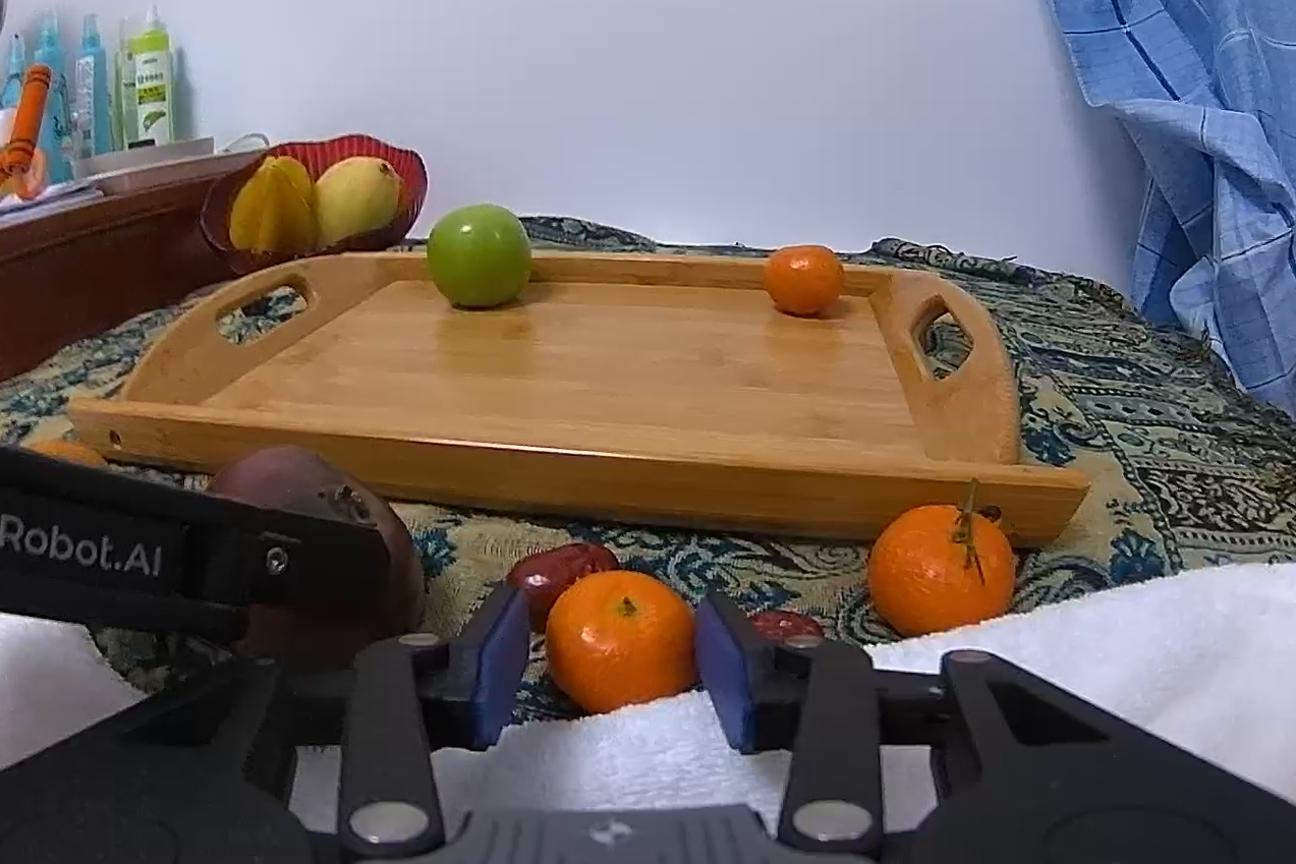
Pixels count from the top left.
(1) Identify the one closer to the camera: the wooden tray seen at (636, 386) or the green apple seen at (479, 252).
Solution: The wooden tray
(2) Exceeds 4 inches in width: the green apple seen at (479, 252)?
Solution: No
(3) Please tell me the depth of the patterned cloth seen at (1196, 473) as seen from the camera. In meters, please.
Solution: Roughly 0.248 meters
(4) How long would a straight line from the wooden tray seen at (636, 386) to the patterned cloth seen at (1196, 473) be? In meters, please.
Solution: Roughly 0.244 meters
